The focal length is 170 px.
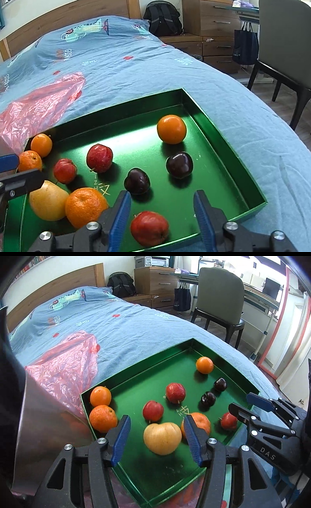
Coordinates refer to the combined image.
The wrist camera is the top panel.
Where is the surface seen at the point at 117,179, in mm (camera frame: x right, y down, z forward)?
(-46, 63, 189)

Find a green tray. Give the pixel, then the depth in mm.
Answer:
[223,143], 176 mm

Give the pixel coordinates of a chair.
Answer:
(293, 43)

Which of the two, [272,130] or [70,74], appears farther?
[70,74]

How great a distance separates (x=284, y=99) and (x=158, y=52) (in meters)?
1.324

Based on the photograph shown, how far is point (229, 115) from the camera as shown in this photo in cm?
24.2

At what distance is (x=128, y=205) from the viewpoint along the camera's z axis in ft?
0.330

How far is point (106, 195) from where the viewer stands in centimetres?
17.3

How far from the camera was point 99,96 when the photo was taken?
0.354 m

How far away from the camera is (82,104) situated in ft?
1.119

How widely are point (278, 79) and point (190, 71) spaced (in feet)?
2.035

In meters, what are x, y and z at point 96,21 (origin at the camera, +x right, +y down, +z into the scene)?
(-0.467, -0.841, 1.066)

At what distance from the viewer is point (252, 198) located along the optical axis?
5.13 inches

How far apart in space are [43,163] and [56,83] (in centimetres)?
38.3

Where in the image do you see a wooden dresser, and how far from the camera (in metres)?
[207,16], 1.230 metres

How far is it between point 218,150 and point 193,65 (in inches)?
13.63

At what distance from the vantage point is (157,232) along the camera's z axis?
110mm

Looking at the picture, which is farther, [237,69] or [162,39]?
[237,69]

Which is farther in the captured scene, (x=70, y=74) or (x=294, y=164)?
(x=70, y=74)

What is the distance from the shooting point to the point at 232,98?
11.24 inches
